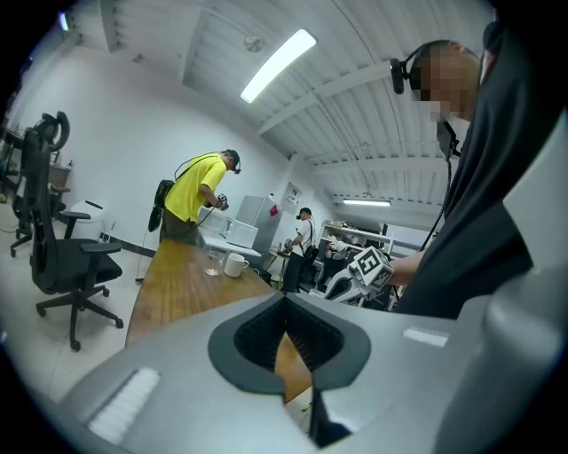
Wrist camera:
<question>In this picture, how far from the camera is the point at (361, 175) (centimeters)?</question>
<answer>About 231.9 centimeters.</answer>
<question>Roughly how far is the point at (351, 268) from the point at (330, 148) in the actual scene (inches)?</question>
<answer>Around 102.3 inches, point to point.</answer>
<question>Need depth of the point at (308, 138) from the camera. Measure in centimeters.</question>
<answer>Its depth is about 223.7 centimeters.</answer>
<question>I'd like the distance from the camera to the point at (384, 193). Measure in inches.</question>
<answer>109.2 inches.</answer>
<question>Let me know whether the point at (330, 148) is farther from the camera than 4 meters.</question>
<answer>nope</answer>
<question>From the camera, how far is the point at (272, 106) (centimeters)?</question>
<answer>I'd say 173.1 centimeters.</answer>
